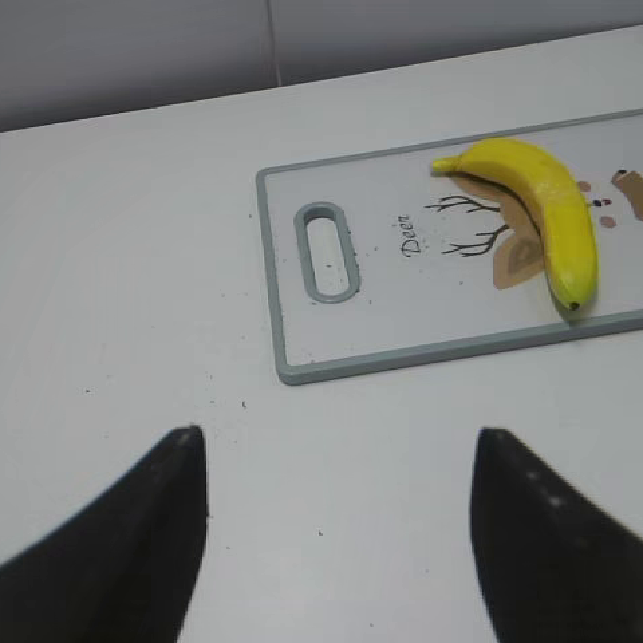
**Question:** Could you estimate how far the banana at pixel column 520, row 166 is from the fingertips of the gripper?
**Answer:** The gap is 42.7cm.

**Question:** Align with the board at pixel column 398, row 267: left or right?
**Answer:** For the board, it's right.

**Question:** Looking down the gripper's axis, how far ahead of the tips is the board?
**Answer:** Looks like 36.1cm.

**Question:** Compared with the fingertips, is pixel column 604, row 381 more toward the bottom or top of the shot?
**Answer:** Pixel column 604, row 381 is closer to the top edge than the fingertips.

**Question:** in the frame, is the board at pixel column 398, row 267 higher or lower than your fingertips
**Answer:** The board at pixel column 398, row 267 is higher in the frame.

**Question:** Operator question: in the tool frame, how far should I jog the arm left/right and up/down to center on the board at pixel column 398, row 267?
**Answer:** You'd move 4.8cm to the right and 7.3cm down.

